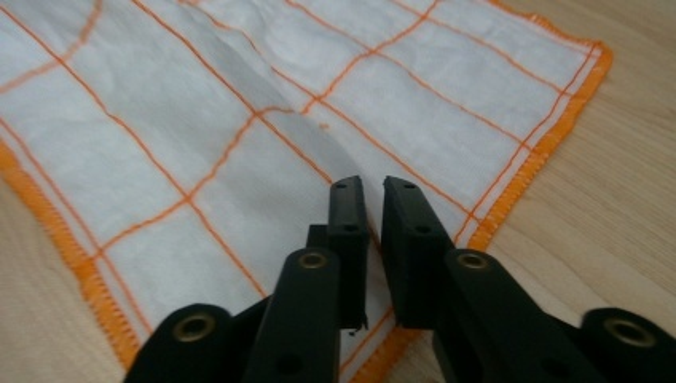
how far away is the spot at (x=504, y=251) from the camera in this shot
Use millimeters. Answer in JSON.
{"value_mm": 132}

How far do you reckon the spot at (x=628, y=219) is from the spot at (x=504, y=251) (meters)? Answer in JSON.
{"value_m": 0.058}

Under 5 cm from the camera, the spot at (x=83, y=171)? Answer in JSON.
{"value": false}

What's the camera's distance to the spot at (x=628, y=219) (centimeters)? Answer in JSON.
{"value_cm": 14.2}

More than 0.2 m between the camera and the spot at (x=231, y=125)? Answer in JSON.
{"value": false}

